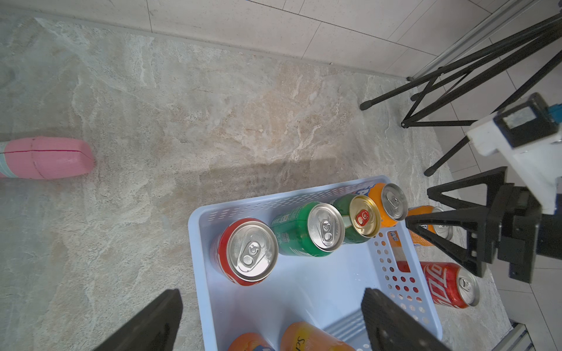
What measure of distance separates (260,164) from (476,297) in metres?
0.39

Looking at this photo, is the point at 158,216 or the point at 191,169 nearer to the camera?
the point at 158,216

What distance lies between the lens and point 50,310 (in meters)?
0.21

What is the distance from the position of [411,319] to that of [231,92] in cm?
37.8

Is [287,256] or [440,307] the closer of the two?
[287,256]

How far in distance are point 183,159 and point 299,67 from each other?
0.33 m

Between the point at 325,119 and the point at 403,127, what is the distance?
0.870 feet

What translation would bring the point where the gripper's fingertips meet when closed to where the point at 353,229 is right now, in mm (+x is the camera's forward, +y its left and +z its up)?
(151, -101, -3)

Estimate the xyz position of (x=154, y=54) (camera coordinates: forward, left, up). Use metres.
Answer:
(0.325, 0.196, 0.202)

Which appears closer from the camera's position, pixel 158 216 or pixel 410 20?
pixel 158 216

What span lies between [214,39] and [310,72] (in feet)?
0.71

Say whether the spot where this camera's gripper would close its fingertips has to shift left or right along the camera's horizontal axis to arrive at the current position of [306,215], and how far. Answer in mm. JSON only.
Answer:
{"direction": "right", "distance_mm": 39}

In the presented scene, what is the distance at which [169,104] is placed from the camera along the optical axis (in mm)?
313

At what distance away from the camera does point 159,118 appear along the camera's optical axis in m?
0.30

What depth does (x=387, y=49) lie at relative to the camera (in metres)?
0.52

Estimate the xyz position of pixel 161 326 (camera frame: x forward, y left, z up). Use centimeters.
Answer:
(7.5, 4.3, -5.1)

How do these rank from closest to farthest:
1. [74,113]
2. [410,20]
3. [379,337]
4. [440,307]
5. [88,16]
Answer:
1. [379,337]
2. [74,113]
3. [88,16]
4. [440,307]
5. [410,20]

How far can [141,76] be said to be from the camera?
30.8 cm

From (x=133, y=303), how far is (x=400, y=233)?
0.40 meters

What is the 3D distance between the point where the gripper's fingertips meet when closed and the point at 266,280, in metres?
0.22

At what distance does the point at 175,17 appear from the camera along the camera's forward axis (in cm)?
34.4

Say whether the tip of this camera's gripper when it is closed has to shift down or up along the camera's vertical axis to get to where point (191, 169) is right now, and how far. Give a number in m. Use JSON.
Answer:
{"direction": "up", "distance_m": 0.072}

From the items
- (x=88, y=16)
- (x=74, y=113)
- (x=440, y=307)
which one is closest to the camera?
(x=74, y=113)

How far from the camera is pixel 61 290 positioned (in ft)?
0.70

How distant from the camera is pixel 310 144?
40.1 centimetres

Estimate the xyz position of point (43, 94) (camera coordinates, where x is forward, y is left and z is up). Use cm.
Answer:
(25.5, 29.9, 11.1)

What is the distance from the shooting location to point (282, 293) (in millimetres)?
299
